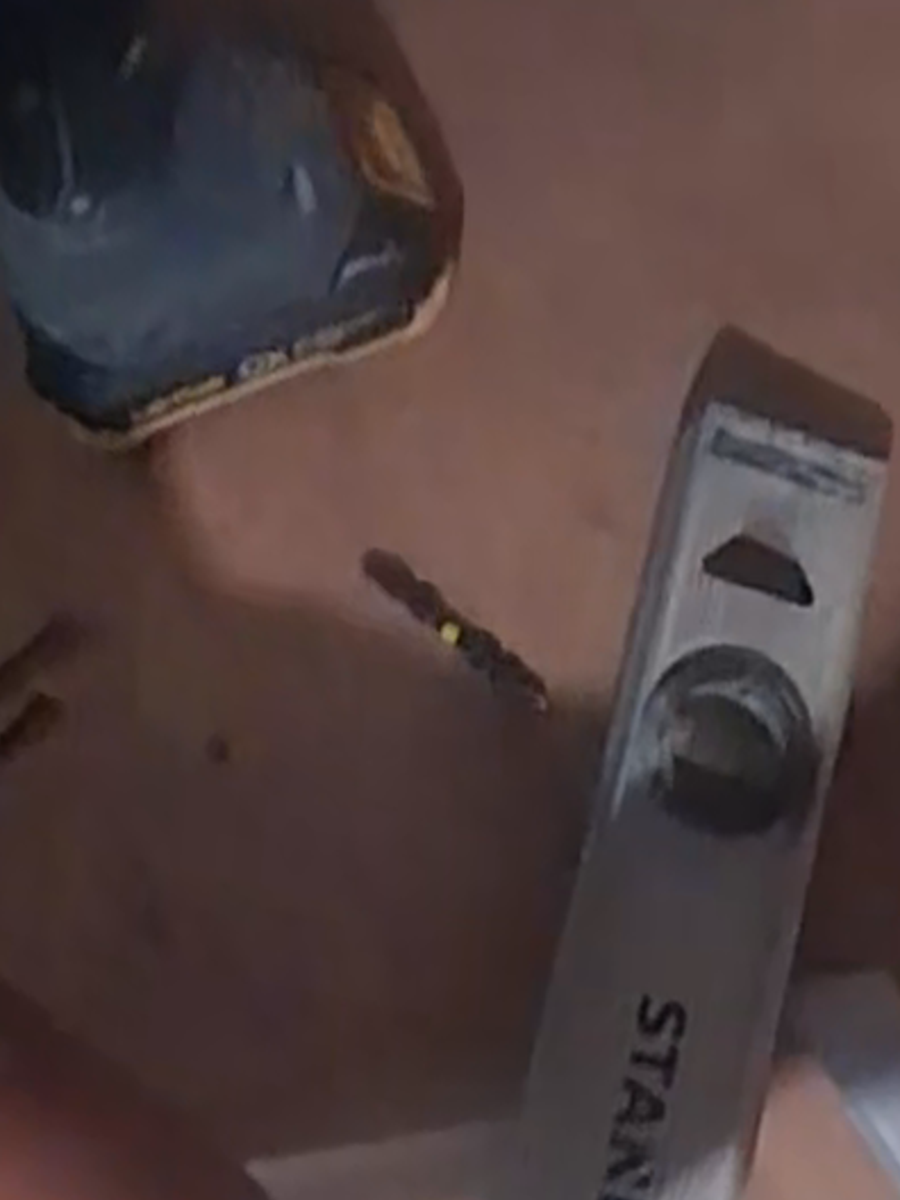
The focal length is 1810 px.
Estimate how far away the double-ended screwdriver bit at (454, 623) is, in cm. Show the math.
Edges: (363, 554), (547, 707)
Physical size ≈ 6.3 cm
Size in pixels = √((547 − 363)² + (707 − 554)²) = 239 px
Depth = focal length × physical size ÷ size in pixels = 1810 × 6.3 ÷ 239 = 47.7 cm
